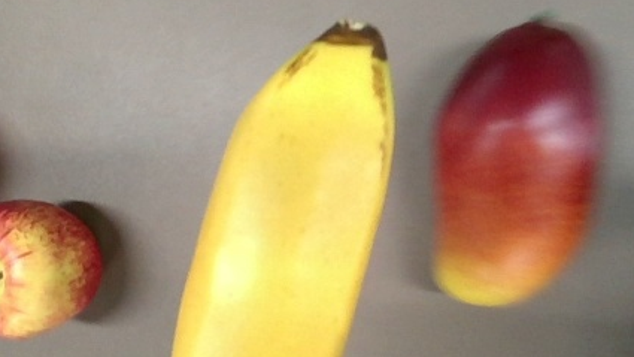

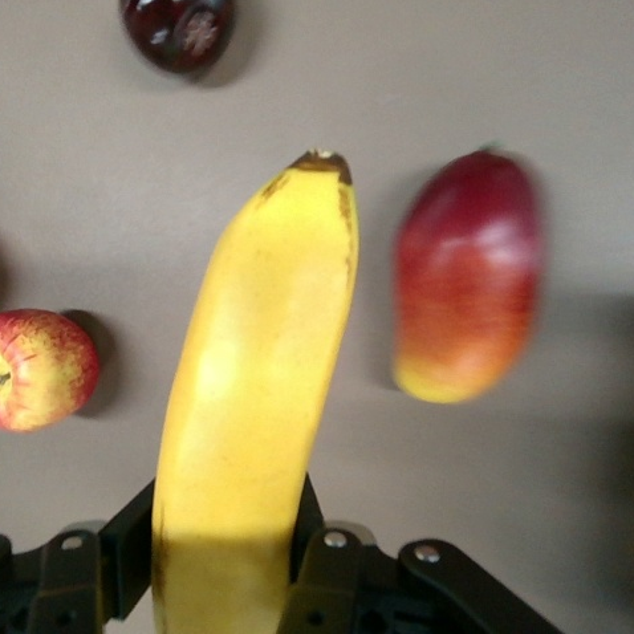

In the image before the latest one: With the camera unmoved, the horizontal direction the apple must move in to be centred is right.
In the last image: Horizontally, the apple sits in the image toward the left.
